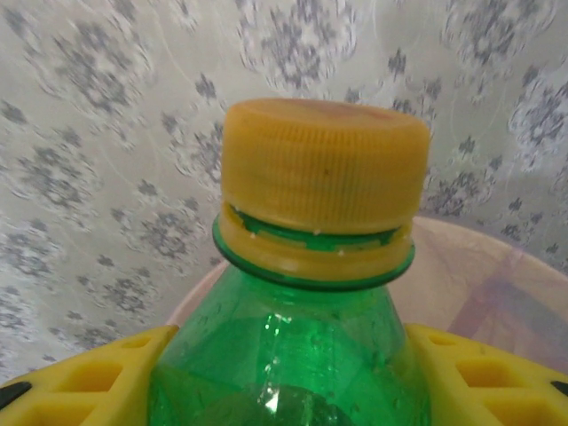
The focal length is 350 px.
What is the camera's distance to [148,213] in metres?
0.260

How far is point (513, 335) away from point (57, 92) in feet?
1.096

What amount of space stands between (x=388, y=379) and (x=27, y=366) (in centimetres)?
44.6

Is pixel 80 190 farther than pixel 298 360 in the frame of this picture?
Yes

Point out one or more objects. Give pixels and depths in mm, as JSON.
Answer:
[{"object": "bin", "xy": [506, 284], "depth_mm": 233}]

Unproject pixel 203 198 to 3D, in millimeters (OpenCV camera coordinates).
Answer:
(-60, -11, 256)

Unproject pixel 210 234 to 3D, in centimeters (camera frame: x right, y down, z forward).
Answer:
(-6.0, 1.7, 27.8)

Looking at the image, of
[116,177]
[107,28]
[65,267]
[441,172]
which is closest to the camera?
[107,28]

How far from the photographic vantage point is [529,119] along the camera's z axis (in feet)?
0.784

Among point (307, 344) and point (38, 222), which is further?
point (38, 222)

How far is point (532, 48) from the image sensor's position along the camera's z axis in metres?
0.208

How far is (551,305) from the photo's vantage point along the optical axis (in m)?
0.212

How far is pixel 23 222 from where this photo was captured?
0.253 metres

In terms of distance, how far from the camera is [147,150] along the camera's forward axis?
228 millimetres

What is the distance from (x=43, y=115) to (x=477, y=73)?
26.8 centimetres

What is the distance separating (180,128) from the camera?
0.220 meters

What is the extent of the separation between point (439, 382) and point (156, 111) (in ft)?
0.674

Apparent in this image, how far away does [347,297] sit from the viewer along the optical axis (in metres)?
0.072
